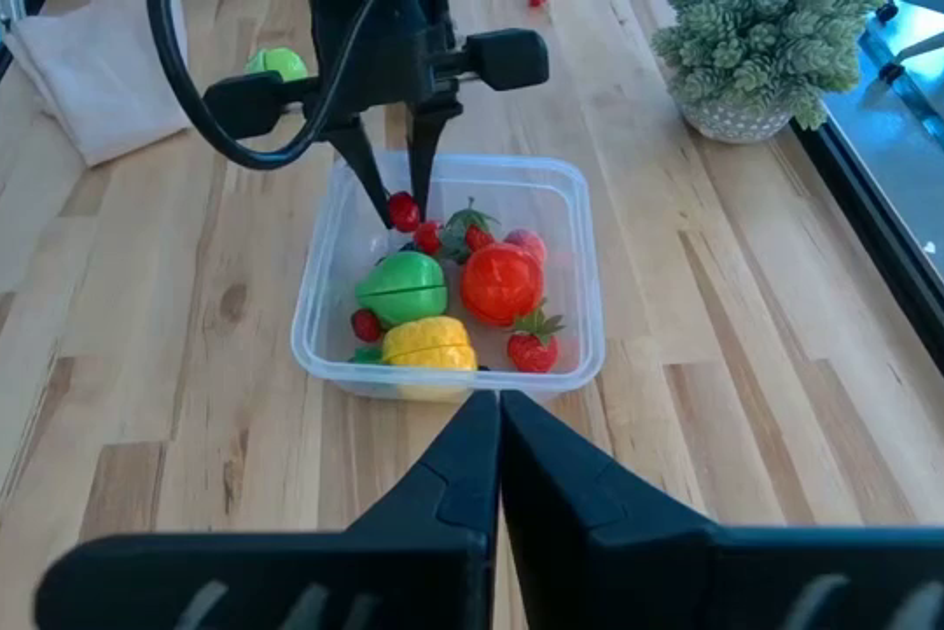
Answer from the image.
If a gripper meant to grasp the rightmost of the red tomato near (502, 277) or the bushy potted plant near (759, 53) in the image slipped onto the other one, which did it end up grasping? the red tomato
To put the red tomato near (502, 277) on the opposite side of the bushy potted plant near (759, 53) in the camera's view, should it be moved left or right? right
